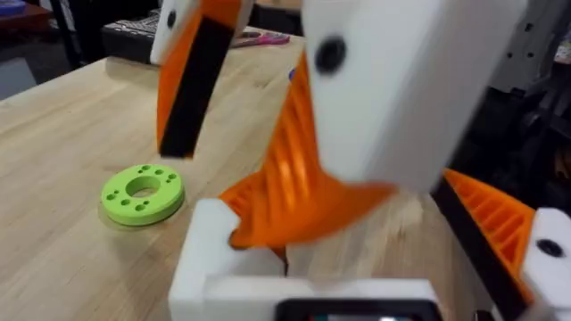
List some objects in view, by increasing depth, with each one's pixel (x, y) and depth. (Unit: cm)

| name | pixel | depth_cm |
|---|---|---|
| green plastic ring | [119, 202] | 35.2 |
| pink scissors | [247, 38] | 86.4 |

